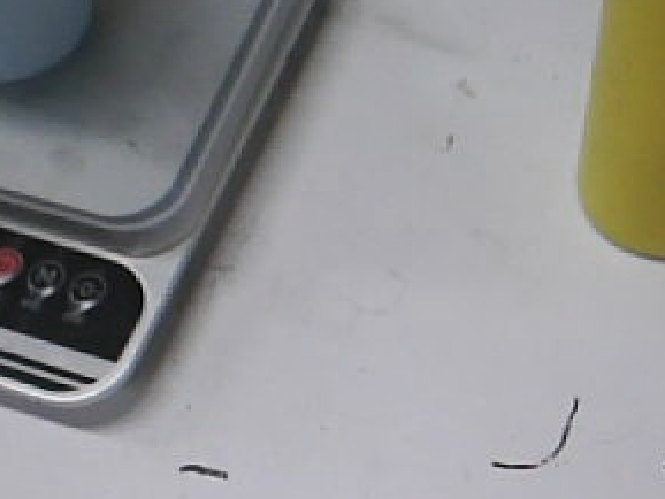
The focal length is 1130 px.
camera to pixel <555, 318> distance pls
0.379 metres.
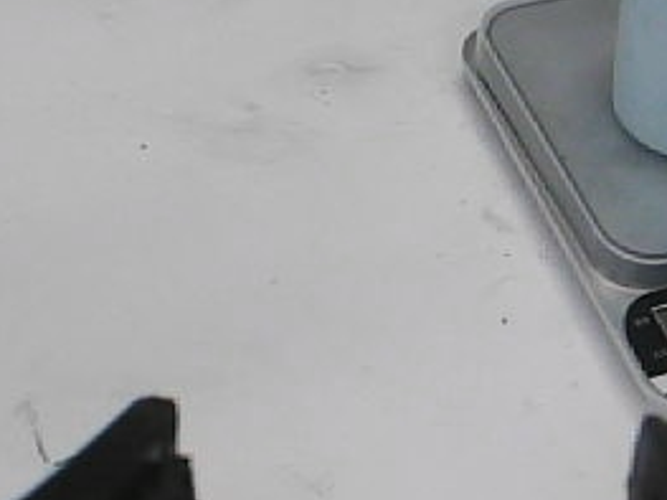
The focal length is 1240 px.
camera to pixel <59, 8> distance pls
0.560 metres.
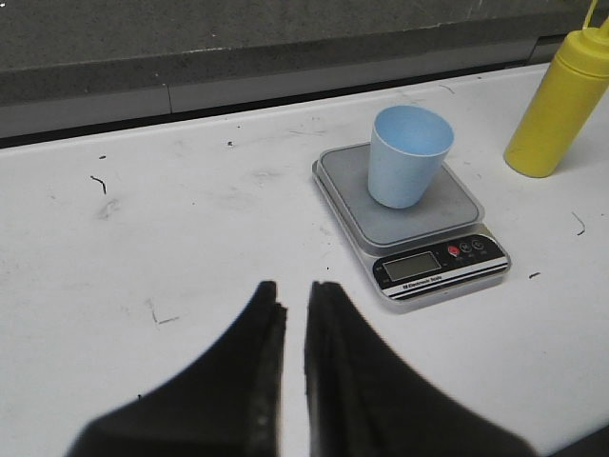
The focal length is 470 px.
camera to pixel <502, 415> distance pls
0.379 metres.
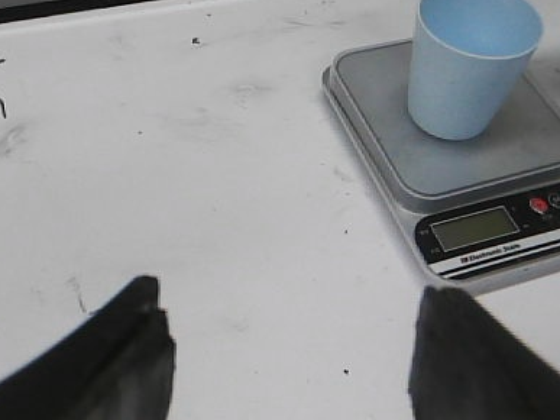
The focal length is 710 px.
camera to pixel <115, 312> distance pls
0.107 metres.
